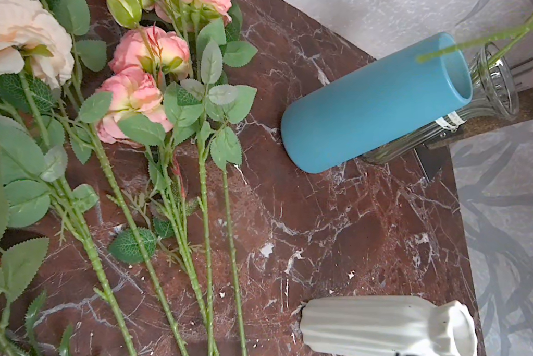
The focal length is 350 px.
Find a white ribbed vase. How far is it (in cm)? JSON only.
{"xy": [364, 327], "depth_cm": 35.7}
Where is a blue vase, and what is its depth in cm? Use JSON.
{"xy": [396, 94], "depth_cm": 35.7}
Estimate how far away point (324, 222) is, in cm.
50.0
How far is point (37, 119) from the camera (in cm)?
27.1
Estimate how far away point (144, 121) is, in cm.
31.1
